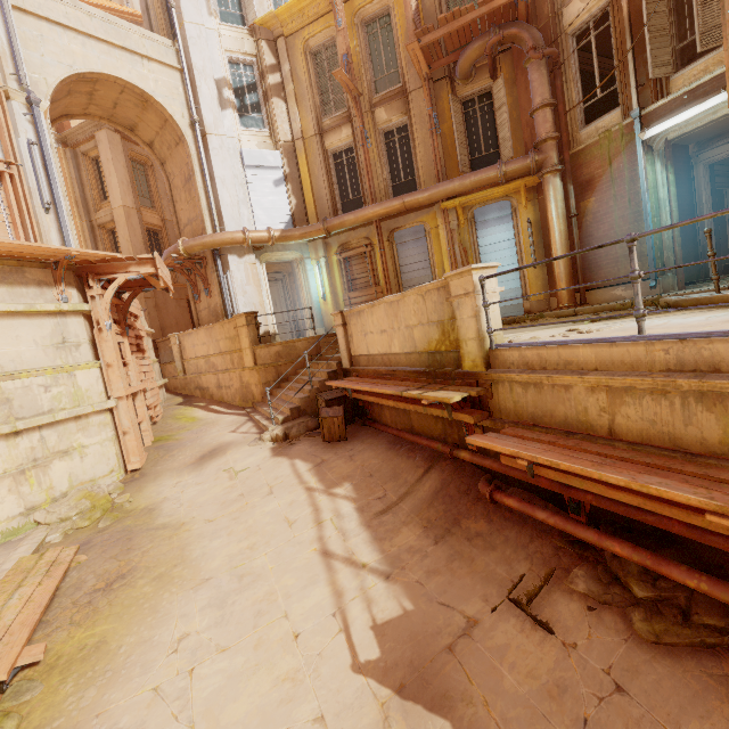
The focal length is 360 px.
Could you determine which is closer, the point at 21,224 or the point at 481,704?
the point at 481,704

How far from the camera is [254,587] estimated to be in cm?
479

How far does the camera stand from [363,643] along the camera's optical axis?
3871 mm

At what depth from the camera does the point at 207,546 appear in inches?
223

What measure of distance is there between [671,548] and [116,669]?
5.80 m

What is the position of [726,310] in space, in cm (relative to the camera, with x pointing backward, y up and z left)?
(-481, 71, -477)

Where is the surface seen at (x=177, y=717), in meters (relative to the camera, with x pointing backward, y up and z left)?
(-3.45, -3.33, 1.77)

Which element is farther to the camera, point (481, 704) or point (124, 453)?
point (124, 453)

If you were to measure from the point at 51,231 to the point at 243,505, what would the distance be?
8751 mm

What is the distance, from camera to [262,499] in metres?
6.59

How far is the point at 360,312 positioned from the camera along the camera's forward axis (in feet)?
27.9

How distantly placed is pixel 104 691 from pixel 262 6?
2036 cm

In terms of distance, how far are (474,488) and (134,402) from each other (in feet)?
29.8

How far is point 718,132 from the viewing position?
962 centimetres

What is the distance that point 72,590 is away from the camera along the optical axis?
5.02 m

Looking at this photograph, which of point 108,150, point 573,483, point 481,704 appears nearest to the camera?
point 481,704

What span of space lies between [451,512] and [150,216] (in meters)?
23.3

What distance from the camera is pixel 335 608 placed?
4.30 meters

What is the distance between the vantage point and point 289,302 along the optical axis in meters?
17.3

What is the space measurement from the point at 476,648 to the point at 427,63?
15.5m

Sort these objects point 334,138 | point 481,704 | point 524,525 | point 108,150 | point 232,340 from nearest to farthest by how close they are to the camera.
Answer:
point 481,704 → point 524,525 → point 232,340 → point 334,138 → point 108,150

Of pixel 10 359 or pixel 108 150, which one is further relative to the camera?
pixel 108 150

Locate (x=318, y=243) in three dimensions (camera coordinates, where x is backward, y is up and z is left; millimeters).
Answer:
(-14898, 4958, 1886)
